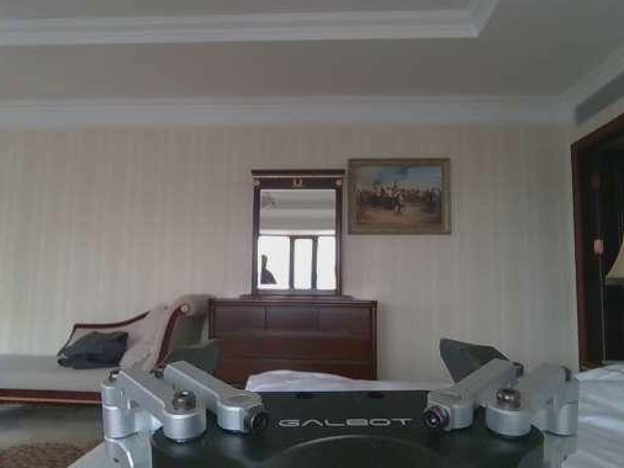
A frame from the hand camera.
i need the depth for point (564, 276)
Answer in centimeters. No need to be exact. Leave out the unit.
375
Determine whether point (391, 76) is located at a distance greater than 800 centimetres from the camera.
no
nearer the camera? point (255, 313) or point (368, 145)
point (255, 313)
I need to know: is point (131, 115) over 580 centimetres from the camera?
no
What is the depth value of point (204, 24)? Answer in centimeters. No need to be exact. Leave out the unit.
301
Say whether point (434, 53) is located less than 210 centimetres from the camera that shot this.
no
